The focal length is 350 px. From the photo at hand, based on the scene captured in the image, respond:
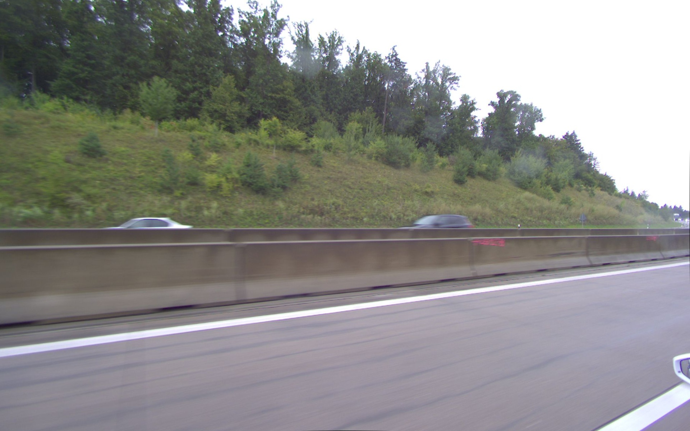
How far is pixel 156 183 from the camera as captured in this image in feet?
94.6

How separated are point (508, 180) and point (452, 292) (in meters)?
64.6

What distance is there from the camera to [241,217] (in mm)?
28904

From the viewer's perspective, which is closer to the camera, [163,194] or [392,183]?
[163,194]

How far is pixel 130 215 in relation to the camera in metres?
25.1

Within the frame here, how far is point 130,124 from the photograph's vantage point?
36.3 metres

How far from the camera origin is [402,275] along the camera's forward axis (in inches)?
317

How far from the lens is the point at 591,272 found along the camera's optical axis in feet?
33.8

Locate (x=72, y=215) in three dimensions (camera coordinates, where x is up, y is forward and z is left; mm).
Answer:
(168, 23409, 18240)

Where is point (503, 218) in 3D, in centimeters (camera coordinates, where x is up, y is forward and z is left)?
(-4, 4784, -2110)

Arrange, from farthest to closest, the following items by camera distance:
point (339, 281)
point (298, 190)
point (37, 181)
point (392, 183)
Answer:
1. point (392, 183)
2. point (298, 190)
3. point (37, 181)
4. point (339, 281)

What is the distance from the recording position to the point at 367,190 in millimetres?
40298

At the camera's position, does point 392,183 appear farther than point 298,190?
Yes

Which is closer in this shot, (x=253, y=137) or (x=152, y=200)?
(x=152, y=200)

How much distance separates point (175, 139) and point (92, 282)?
34.5m

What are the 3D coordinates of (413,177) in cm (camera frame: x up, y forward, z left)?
(544, 4890, -917)

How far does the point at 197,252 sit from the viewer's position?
595 cm

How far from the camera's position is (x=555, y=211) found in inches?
2323

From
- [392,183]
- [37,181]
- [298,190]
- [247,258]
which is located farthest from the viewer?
[392,183]

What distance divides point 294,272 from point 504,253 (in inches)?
252

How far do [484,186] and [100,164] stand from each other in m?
50.5

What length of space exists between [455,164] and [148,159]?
4130 cm

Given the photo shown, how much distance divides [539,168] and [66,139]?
75974 millimetres
